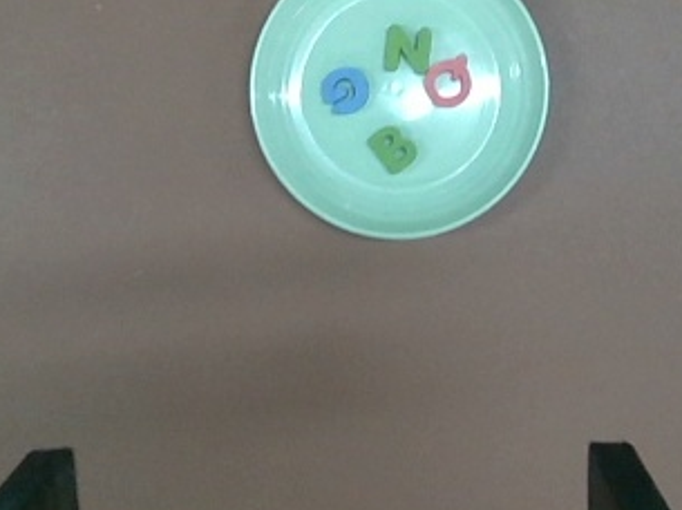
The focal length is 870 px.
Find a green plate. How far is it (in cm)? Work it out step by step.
Pixel: (396, 68)
Opposite edges: (251, 89), (546, 89)
Size in the image = 546 − 251 = 295 px
Actual size ≈ 19.7 cm
Depth = focal length × actual size ÷ size in the image = 870 × 19.7 ÷ 295 = 58.1 cm
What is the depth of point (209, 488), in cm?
60.5
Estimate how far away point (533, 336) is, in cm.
59.0
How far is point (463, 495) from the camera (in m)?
0.592
